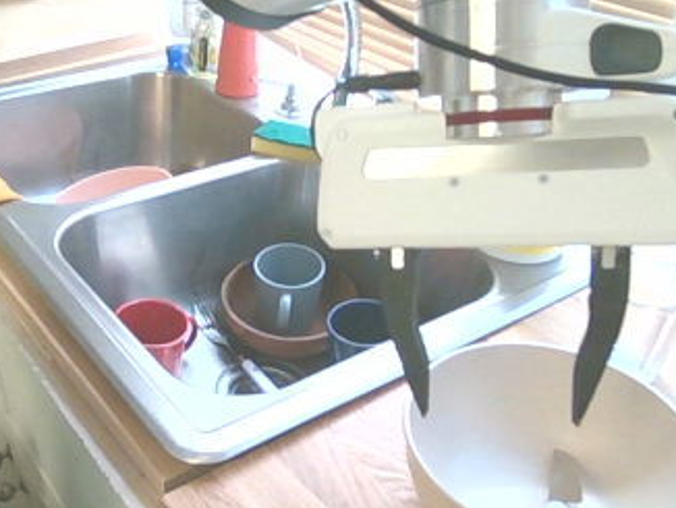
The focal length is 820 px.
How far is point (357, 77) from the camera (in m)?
0.46
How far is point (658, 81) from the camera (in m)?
0.38
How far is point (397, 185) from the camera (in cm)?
45.1
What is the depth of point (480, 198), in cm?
43.4
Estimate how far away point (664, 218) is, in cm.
39.9
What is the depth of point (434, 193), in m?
0.44
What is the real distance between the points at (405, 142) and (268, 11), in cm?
10.3
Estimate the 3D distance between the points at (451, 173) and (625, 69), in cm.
9.5
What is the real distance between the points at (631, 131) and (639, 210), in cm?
3.9
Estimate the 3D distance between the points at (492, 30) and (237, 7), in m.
0.14
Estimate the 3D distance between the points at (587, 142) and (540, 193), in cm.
3.3
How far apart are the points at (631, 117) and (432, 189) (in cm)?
10.1
